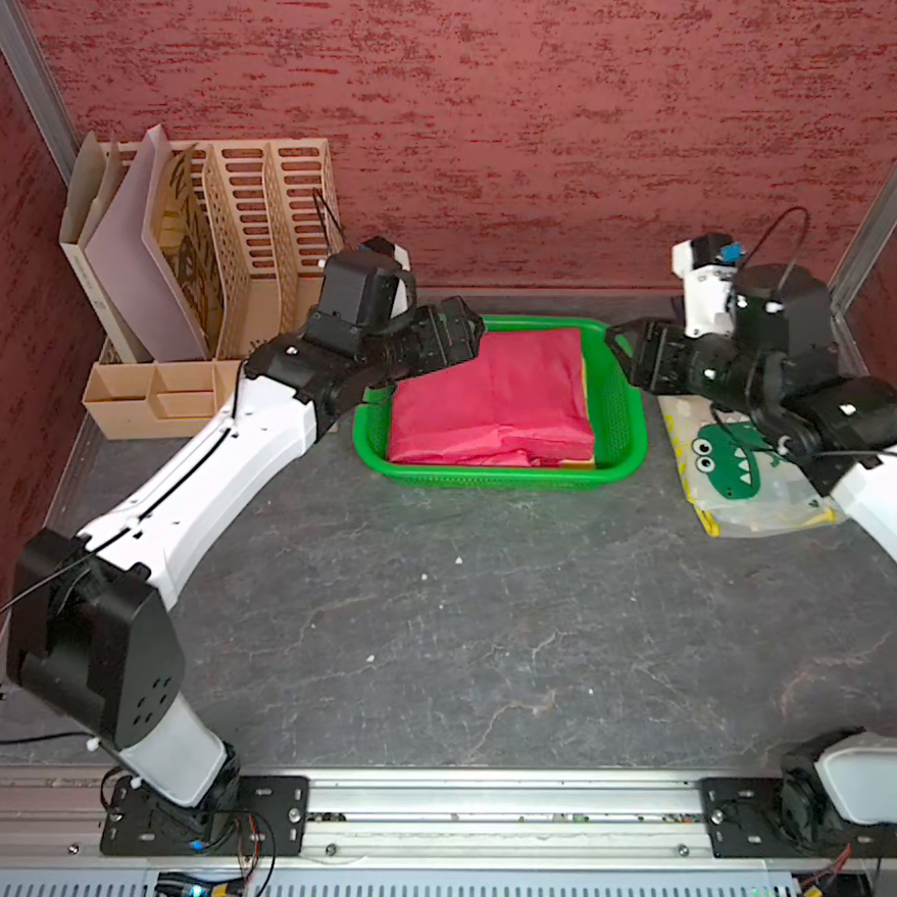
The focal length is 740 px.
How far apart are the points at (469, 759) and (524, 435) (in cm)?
37.8
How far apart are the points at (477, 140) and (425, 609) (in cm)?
63.6
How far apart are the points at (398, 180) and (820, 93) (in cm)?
59.2
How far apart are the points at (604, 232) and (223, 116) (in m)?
0.593
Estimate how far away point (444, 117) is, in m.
1.014
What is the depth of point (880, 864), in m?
0.721
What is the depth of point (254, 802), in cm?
75.7
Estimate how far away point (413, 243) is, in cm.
119.1
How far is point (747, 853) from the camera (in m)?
0.734
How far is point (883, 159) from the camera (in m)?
1.077
